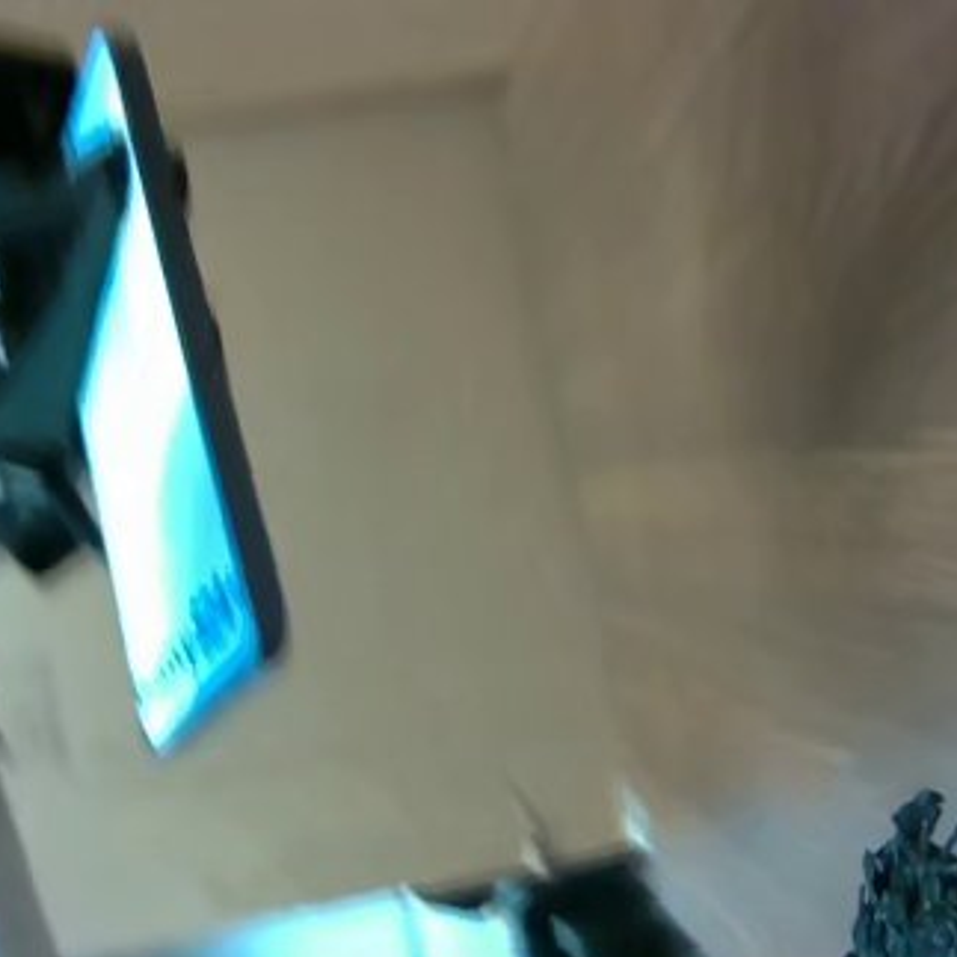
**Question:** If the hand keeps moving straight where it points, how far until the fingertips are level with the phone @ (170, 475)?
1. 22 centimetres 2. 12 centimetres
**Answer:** 2.

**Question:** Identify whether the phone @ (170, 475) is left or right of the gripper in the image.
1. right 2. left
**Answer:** 2.

